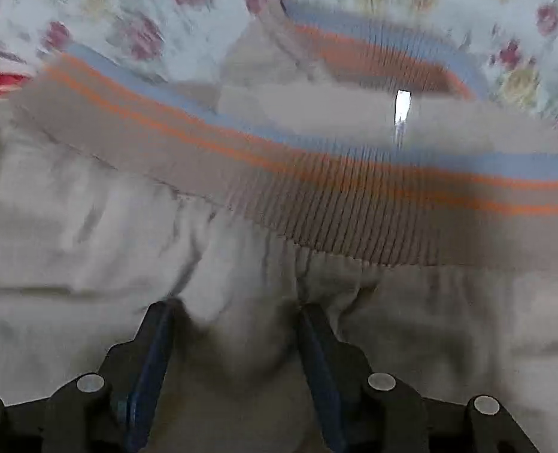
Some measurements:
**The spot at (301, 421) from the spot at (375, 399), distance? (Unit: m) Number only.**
0.031

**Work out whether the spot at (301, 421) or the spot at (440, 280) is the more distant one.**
spot at (440, 280)

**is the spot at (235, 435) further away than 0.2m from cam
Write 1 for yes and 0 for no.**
0

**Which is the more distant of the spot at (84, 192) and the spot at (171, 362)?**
spot at (84, 192)

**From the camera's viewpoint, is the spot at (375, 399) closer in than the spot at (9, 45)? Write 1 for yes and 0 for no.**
1

